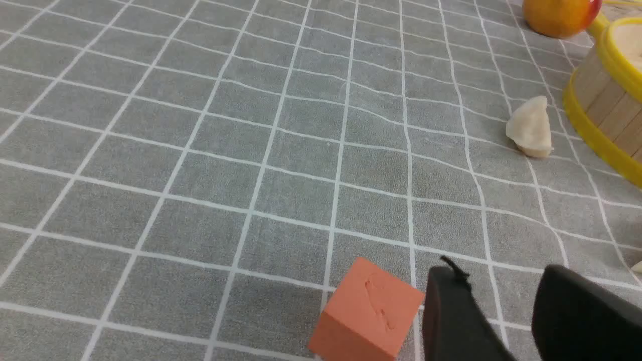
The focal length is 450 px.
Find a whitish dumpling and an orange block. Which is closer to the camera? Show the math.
Whitish dumpling: at (527, 127), depth ≈ 36.0 cm
Orange block: at (371, 309), depth ≈ 19.6 cm
Comparison: 19.6 < 36.0
Answer: orange block
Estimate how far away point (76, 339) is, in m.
0.194
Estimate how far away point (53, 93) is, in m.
0.291
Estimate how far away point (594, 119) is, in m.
0.377
